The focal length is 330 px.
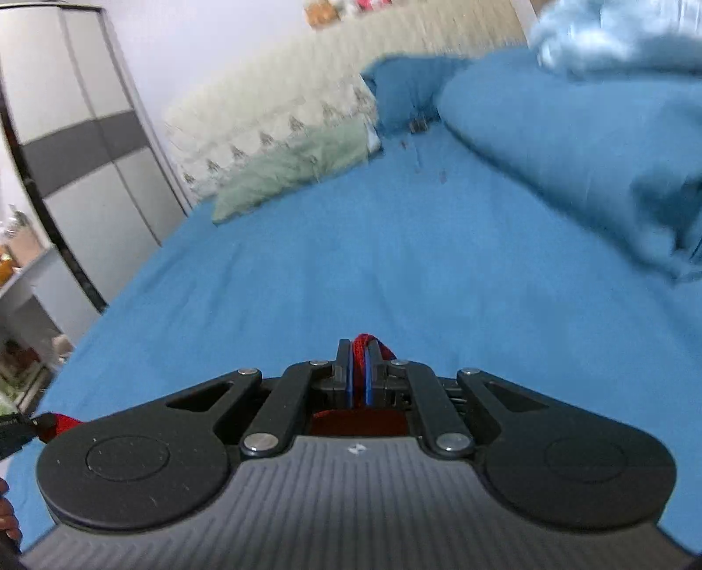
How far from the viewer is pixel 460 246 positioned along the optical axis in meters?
0.440

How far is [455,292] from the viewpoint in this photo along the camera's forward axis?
37.4 centimetres

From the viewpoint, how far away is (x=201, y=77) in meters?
1.183

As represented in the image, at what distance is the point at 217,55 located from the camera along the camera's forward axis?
1140 mm

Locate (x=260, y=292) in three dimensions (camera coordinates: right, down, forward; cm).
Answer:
(-16.3, 2.3, 55.3)

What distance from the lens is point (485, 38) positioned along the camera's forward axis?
1.003 metres

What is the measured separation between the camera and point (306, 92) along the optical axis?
3.706 feet

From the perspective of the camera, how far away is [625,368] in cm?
19.9

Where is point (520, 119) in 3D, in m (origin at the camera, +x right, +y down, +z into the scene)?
(0.255, -0.244, 0.404)

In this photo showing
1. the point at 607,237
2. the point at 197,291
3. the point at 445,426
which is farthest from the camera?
the point at 197,291

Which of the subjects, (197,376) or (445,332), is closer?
(445,332)

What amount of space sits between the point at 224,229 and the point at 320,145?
0.405 metres

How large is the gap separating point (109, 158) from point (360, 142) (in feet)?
4.045

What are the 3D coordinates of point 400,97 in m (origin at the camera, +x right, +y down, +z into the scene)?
(0.169, -0.647, 1.014)

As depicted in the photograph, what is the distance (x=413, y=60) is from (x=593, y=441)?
1313mm

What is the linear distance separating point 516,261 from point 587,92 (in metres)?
0.242

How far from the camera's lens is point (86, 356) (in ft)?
1.940

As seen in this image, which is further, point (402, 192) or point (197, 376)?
point (402, 192)

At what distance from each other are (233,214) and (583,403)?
1.030 m

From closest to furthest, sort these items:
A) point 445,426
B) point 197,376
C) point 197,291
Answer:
point 445,426 < point 197,376 < point 197,291

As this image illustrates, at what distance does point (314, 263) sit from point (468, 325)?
12.49 inches

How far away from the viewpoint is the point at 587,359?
0.745ft
